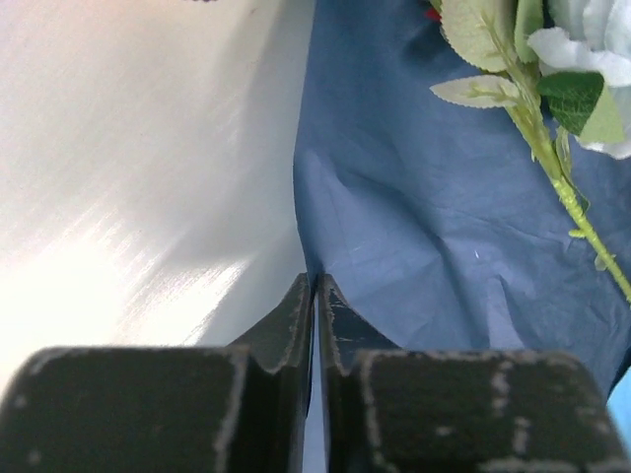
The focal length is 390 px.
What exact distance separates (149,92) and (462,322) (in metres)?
0.186

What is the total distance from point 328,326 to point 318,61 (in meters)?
0.100

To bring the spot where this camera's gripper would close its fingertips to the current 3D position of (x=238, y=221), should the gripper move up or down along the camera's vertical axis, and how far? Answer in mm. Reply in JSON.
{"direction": "up", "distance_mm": 22}

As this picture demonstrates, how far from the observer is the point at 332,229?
167mm

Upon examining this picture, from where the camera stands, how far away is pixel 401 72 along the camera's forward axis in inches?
6.04

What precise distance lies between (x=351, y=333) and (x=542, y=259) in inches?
6.79

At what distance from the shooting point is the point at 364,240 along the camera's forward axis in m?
0.174

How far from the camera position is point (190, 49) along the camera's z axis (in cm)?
13.6

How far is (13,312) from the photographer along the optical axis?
145mm

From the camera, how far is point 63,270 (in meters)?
0.146

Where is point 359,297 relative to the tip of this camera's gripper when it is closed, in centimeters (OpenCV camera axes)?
(1.9, 1.3, 3.4)

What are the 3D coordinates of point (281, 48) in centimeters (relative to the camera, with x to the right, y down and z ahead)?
(-1.6, -6.9, 14.5)

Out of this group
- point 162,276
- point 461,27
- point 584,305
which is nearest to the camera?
point 461,27

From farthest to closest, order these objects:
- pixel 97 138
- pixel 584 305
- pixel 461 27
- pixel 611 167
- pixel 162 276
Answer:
1. pixel 584 305
2. pixel 611 167
3. pixel 162 276
4. pixel 97 138
5. pixel 461 27

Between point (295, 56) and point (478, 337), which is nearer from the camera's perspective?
point (295, 56)

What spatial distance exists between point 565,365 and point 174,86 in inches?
5.64

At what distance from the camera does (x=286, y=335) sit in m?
0.089

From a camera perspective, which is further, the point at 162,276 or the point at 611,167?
the point at 611,167

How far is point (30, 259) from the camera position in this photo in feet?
0.464

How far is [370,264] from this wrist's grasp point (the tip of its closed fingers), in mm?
38

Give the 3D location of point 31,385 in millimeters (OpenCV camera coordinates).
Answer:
(-26, 14, 33)

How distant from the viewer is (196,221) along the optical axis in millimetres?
155

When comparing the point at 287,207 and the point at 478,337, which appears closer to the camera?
the point at 287,207

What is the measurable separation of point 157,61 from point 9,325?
11.6cm

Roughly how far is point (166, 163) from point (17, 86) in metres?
0.050

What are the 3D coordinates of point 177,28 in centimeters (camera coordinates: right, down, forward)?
(-5.0, -7.1, 13.3)

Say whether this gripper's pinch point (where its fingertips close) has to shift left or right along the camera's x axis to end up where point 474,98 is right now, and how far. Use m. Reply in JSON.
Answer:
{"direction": "right", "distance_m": 0.053}
